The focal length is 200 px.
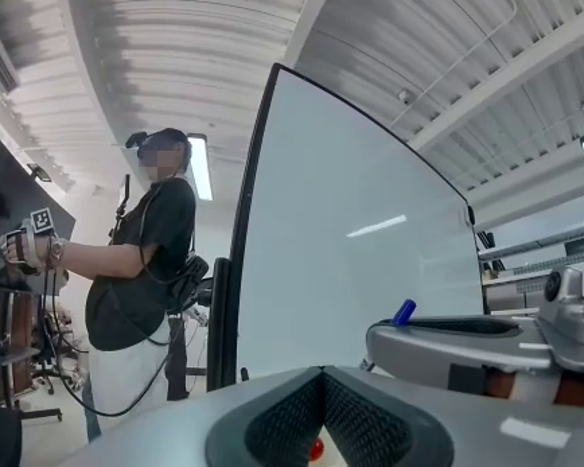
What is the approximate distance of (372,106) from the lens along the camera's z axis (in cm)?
176.0

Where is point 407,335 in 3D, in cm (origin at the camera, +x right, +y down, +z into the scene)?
(6.0, 5.2, 8.6)

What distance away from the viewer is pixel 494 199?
2322mm

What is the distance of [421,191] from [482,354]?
2.510 feet

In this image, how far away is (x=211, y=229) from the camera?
130.97 inches

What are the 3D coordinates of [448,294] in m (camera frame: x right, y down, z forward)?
(0.564, 0.200, 0.580)

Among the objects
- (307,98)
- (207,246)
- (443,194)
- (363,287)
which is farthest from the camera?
(207,246)

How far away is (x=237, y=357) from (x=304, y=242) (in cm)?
21.9

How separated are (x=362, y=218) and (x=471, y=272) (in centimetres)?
75.8

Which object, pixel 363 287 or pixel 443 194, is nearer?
pixel 363 287

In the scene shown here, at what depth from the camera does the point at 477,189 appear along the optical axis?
95.33 inches

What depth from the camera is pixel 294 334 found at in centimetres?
29.9

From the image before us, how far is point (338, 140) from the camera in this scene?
1.685ft

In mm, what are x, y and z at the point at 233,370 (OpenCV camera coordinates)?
(-86, 183, 235)

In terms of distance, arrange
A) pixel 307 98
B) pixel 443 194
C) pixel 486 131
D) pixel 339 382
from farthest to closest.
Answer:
pixel 486 131 > pixel 443 194 > pixel 307 98 > pixel 339 382

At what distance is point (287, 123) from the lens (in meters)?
0.449

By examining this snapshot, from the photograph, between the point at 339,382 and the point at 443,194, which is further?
the point at 443,194

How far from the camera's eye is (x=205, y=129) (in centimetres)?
215.2

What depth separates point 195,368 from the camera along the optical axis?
2667 mm

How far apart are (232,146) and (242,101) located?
2.016 ft

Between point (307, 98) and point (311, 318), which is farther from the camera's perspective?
point (307, 98)

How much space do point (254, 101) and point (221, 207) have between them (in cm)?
202.9

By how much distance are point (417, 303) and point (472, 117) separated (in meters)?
2.270
